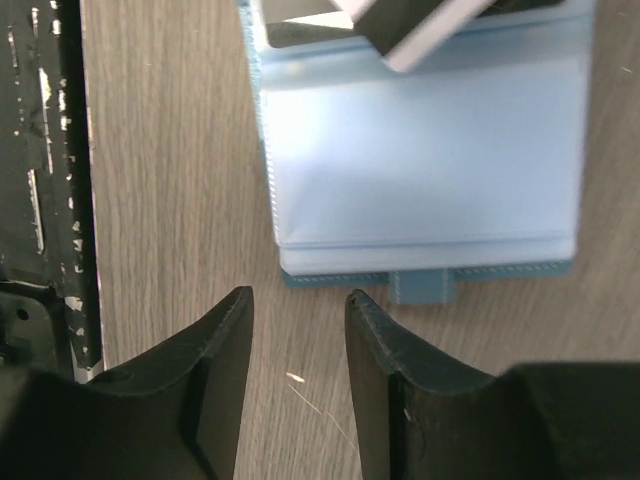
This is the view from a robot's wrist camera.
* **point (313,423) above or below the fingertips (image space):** below
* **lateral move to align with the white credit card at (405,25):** right: 3cm
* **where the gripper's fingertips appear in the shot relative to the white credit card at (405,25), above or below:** below
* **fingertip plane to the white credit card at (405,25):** 2cm
